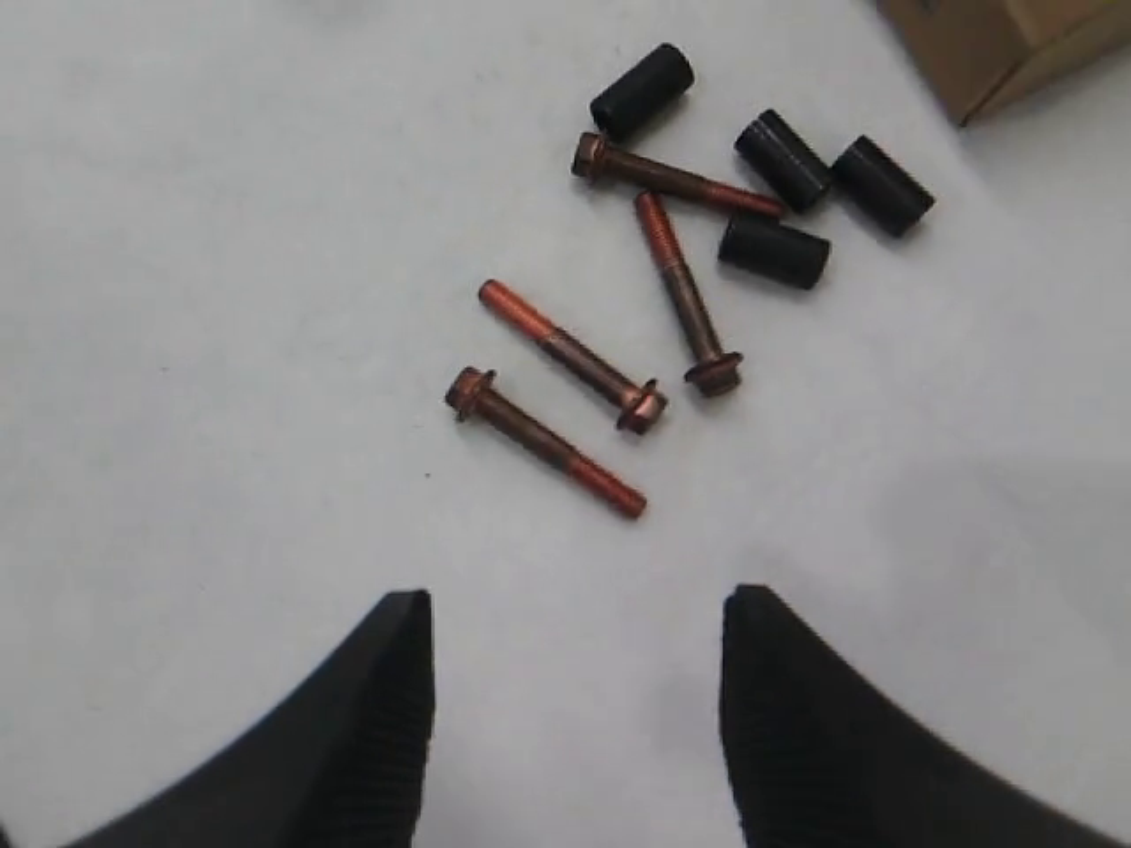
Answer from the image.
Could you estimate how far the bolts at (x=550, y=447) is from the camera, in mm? 283
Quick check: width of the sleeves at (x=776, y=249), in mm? 18
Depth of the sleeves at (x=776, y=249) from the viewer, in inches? 11.4
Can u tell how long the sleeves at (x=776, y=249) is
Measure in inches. 1.3
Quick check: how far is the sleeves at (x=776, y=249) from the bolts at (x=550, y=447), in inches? 3.9
